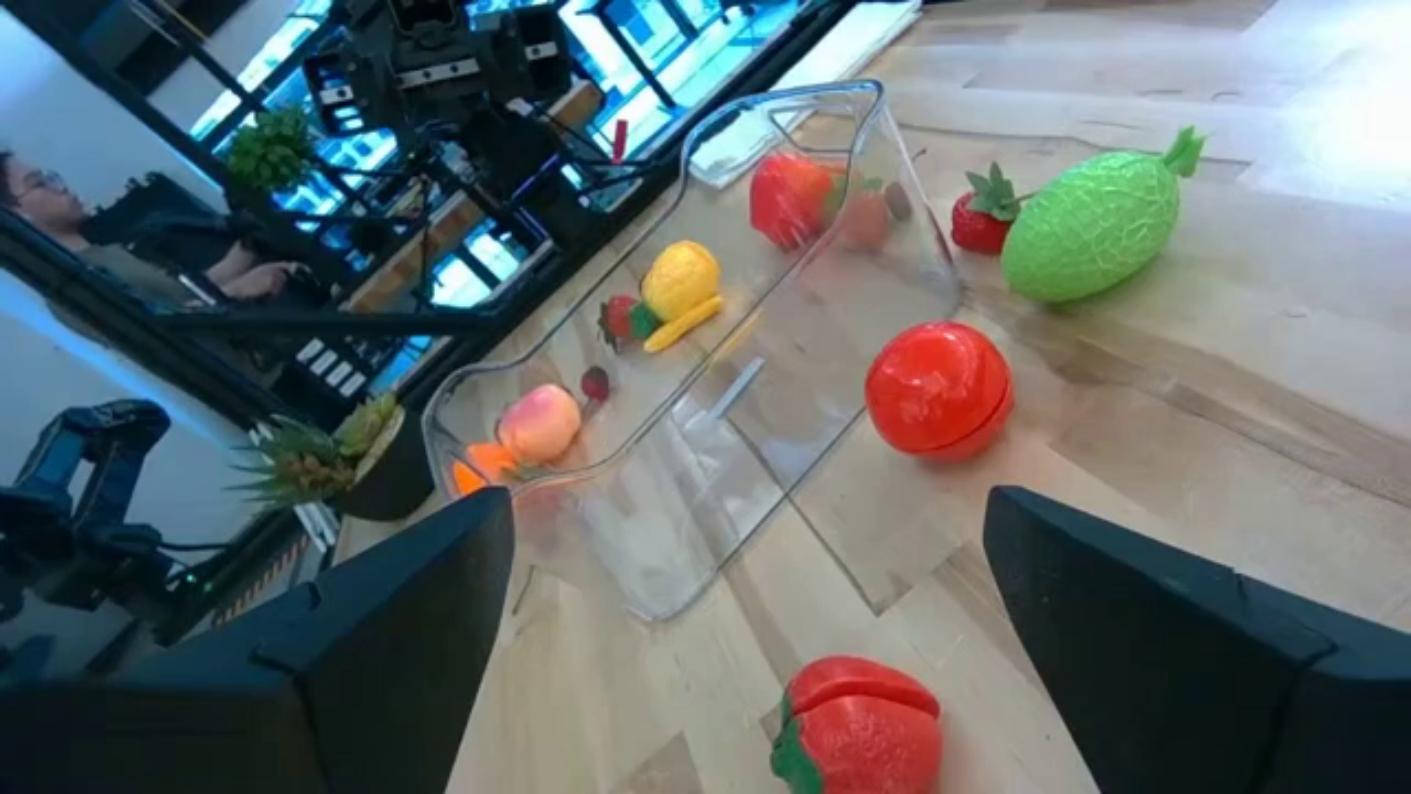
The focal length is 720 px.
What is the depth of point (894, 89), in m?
0.549
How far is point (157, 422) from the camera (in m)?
0.699
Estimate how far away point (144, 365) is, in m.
0.693
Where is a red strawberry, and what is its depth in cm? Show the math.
Position in the image: (986, 208)
Edge pixels: (969, 251), (1000, 173)
Size in pixels = sqrt((1000 - 969)**2 + (251 - 173)**2) = 84 px
Actual size ~ 3.8 cm
Depth = focal length * actual size / size in pixels = 720 * 3.8 / 84 = 32.6 cm
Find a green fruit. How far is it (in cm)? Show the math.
Position in the image: (1094, 223)
Edge pixels: (1081, 164), (1135, 270)
Size in pixels = sqrt((1135 - 1081)**2 + (270 - 164)**2) = 119 px
Actual size ~ 4.5 cm
Depth = focal length * actual size / size in pixels = 720 * 4.5 / 119 = 27.2 cm
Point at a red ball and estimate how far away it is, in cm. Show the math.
Position in the image: (938, 373)
Edge pixels: (865, 391), (1010, 391)
Size in pixels = 1010 - 865 = 145 px
Actual size ~ 5.3 cm
Depth = focal length * actual size / size in pixels = 720 * 5.3 / 145 = 26.3 cm
